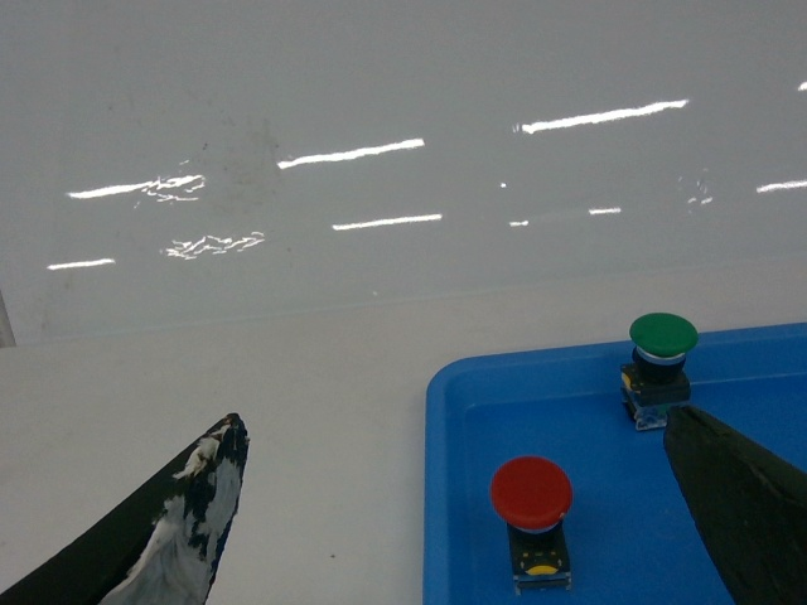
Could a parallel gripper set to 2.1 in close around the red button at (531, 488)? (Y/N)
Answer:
Y
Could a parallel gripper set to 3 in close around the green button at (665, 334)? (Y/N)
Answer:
Y
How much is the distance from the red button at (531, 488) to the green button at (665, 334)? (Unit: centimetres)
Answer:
They're about 13.9 cm apart.
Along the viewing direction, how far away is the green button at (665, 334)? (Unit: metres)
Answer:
It's 0.308 m away.
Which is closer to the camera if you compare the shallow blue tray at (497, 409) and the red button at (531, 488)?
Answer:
The red button is closer.
